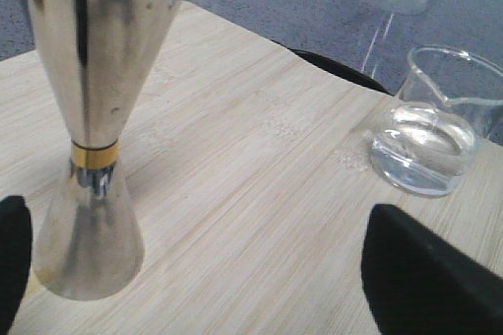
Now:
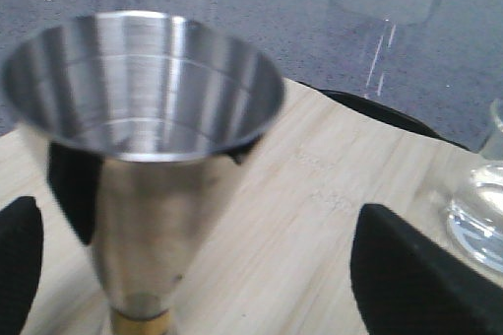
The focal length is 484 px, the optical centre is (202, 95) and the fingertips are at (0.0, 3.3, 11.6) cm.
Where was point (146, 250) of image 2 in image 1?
[91, 77]
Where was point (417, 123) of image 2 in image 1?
[367, 79]
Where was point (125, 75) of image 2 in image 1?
out of view
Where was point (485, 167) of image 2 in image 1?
[403, 108]
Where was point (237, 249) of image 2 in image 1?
[190, 155]
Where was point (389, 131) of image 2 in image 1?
[342, 84]
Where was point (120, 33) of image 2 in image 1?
out of view
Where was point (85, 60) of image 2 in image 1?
out of view
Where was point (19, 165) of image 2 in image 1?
[19, 81]
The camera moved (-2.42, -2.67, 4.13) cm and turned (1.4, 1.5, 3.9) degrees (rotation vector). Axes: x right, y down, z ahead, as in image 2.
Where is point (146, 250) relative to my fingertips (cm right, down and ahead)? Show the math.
Match in image 1: (91, 77)
Lens distortion: small
With the camera's turn undone = (91, 77) rotated by (-1.4, -1.5, -3.9) degrees = (77, 97)
Parallax in y = 97 - 250 = -153 px
Pixels from centre = 97 - 95 = 2 px
Depth = (focal length × move down - pixels from centre × move ahead) / parallax = (484 × (-2.67) - 2 × 4.13) / (-153) = (-1292.28 - 8.26) / (-153) = -1300.54 / (-153) = 8.5 cm
Right of the camera = (x - centre x) × depth / focal length = (146 - 202) × 8.5 / 484 = -1.0 cm
Down from the camera = (y - centre y) × depth / focal length = (250 - 95) × 8.5 / 484 = 2.7 cm
Offset = (right, down, depth) - fingertips = (-1.0, 2.7, 8.5) - (0.0, 3.3, 11.6) = (-1.0, -0.6, -3.1) cm
Is that point where the fingertips would close? maybe
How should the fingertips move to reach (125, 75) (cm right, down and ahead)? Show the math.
Match in image 1: out of view, so can't triangulate
Depth ≈ 10.4 cm
Right of the camera = (x - centre x) × depth / focal length = (125 - 202) × 10.4 / 484 = -1.7 cm
Down from the camera = (y - centre y) × depth / focal length = (75 - 95) × 10.4 / 484 = -0.4 cm
Offset = (right, down, depth) - fingertips = (-1.7, -0.4, 10.4) - (0.0, 3.3, 11.6) = (-1.7, -3.7, -1.2) cm
Is that point where the fingertips would close? no
